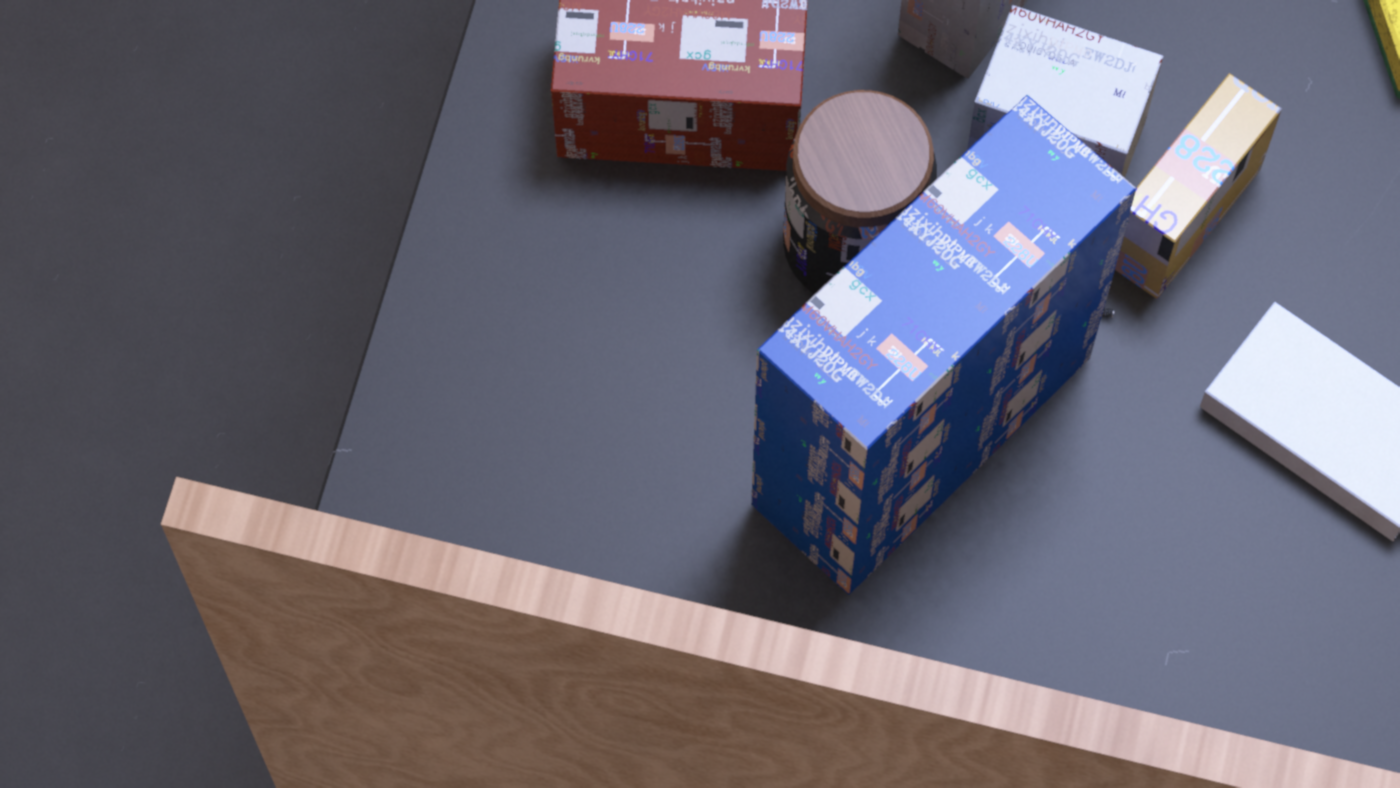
1. What's the straight distance from the jar near (851, 179) over to the box near (935, 343)?
Roughly 0.15 meters.
2. Say whether the surface at (636, 411) is located less than 4 meters from the camera that shot this.
Yes.
3. How far apart, point to point, are the surface at (1295, 398) and the surface at (847, 558)?
Roughly 0.22 meters.
4. What's the depth of the box near (935, 343) in this frame?
Roughly 1.44 meters.
5. Estimate the real-world distance between the surface at (40, 422) and the surface at (636, 411).
Roughly 0.95 meters.
6. Is the surface at (40, 422) nearer to the point the photo was taken from than the jar near (851, 179)?
No.
